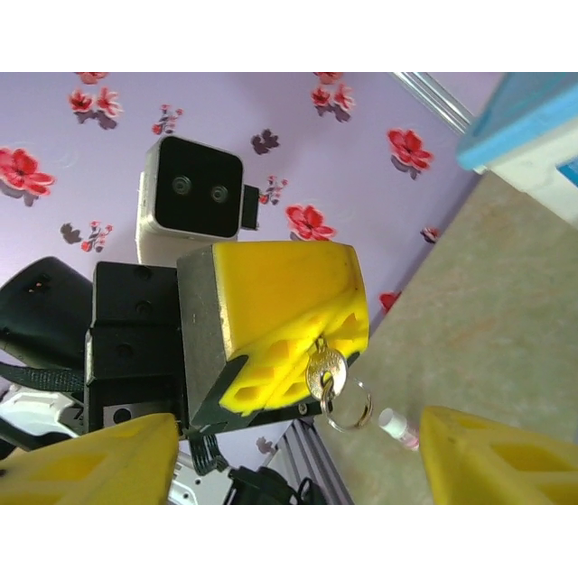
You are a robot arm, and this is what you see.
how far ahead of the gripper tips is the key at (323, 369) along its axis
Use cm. Approx. 1.2 centimeters.
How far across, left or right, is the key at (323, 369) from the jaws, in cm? 0.7 centimeters right.
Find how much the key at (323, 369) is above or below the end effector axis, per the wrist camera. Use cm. 0.9 centimeters up.
